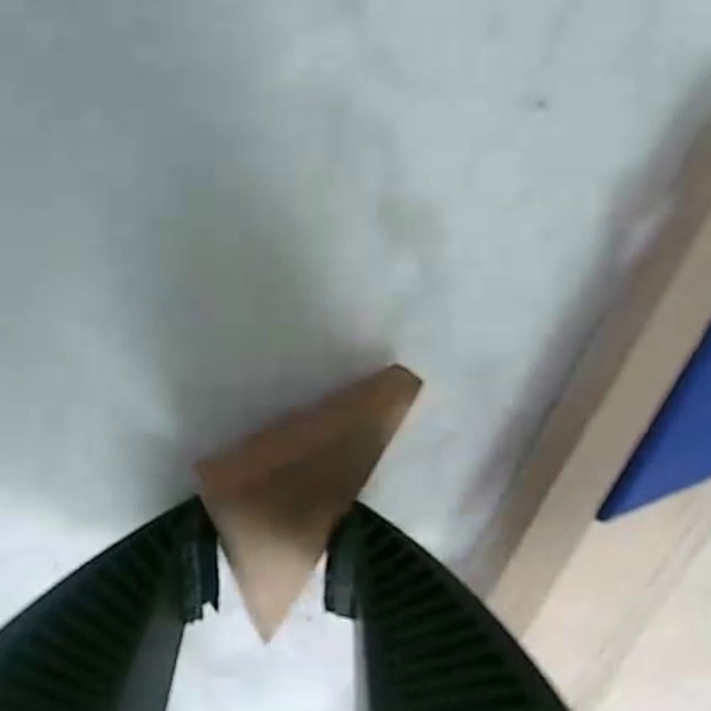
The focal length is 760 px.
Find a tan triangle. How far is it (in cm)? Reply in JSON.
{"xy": [278, 491], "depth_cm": 11.6}
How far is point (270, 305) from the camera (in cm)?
11.1
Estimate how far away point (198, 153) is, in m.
0.100
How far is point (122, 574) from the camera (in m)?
0.106
